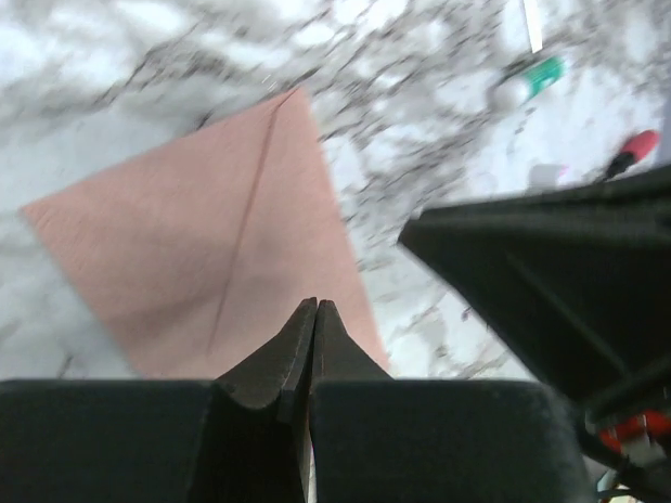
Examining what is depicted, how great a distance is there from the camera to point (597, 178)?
1.413ft

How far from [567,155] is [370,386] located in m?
0.405

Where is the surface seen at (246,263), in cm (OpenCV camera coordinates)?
(-3.7, 0.5, 17.6)

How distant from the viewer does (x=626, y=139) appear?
1.531 ft

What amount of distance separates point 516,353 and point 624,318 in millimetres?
34

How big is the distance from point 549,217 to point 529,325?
0.035 metres

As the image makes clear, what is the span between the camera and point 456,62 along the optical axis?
245 millimetres

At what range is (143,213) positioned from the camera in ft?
0.479

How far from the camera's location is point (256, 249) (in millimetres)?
177

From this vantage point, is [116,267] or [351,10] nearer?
[116,267]

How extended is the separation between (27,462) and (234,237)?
143 millimetres

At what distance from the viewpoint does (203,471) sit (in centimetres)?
3.4

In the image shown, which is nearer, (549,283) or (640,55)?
(549,283)

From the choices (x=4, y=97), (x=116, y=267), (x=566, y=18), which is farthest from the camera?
(x=566, y=18)

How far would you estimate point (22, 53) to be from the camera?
0.118m

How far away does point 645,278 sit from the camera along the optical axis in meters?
0.109

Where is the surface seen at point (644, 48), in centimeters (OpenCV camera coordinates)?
(33.2, -21.8, 45.2)

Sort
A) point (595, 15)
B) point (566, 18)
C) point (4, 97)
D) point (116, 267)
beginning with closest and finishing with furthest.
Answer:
point (4, 97), point (116, 267), point (566, 18), point (595, 15)

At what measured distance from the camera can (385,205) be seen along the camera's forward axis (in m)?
0.227

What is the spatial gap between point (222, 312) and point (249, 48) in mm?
104

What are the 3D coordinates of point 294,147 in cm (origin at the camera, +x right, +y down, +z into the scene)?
(-1.8, -4.4, 18.2)

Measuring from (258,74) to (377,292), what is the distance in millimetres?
127

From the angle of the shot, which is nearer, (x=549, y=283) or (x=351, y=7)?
(x=549, y=283)
